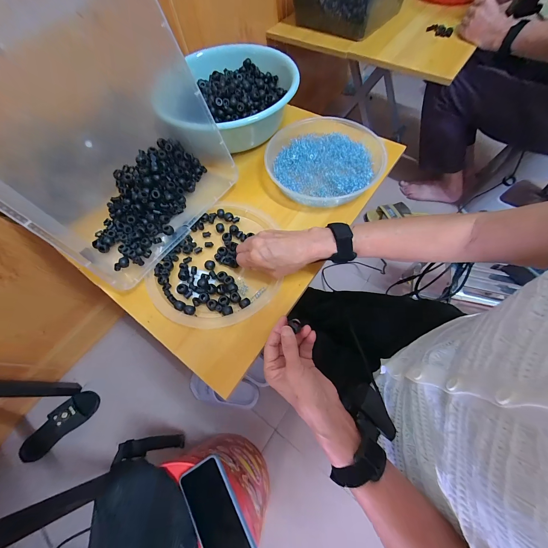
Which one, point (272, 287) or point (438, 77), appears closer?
point (272, 287)

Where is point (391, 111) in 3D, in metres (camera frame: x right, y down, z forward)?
(0.572, -0.788, 1.172)

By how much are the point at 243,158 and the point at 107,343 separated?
939 millimetres

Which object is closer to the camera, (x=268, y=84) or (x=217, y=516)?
(x=217, y=516)

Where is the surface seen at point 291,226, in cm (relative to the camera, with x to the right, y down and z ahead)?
(3.3, -8.8, 44.8)

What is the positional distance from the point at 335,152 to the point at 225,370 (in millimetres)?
463

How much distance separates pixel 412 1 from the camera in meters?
0.74

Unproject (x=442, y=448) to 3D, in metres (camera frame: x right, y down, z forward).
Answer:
(0.165, 0.171, 0.237)

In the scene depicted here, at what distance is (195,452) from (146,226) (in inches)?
19.57

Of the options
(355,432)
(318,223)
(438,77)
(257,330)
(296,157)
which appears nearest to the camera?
(355,432)

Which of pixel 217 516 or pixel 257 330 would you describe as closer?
pixel 257 330

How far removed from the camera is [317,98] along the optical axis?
113.5cm

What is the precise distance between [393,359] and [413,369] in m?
0.07

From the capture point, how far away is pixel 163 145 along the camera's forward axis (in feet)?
1.55

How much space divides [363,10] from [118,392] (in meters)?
1.43

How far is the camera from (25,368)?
698 millimetres

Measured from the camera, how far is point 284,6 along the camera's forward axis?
0.71m

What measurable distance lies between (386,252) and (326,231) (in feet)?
0.28

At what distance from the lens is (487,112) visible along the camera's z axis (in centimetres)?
77.5

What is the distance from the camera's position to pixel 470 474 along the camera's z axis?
0.640 ft

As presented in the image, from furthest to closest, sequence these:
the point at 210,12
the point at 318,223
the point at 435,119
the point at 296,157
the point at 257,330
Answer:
the point at 435,119 → the point at 210,12 → the point at 296,157 → the point at 318,223 → the point at 257,330

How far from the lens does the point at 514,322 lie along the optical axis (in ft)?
0.73

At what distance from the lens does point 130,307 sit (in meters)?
0.39
